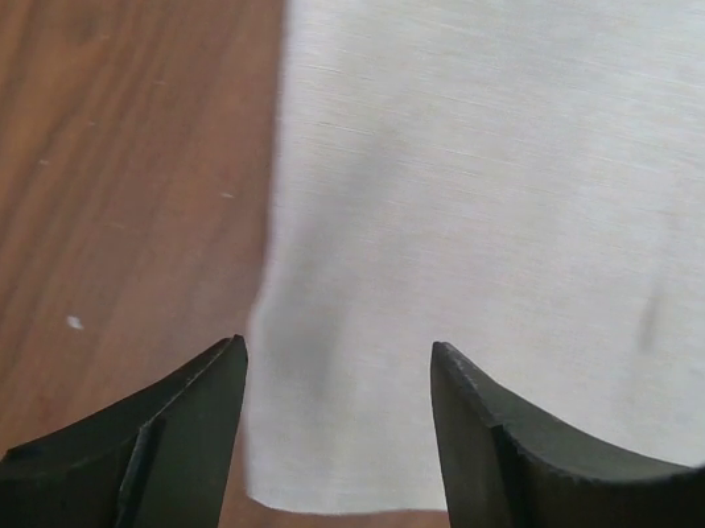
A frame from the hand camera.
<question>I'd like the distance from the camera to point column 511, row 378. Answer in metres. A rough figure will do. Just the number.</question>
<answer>0.23</answer>
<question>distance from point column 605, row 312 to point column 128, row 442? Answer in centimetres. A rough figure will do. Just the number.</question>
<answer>21</answer>
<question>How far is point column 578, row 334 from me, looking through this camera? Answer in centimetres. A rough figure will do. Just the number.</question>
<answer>22</answer>
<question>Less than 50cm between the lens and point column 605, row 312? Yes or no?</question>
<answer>yes</answer>
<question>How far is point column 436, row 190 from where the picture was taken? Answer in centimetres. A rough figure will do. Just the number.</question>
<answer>22</answer>
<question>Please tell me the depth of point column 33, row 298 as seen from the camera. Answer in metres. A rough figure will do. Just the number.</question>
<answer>0.22</answer>
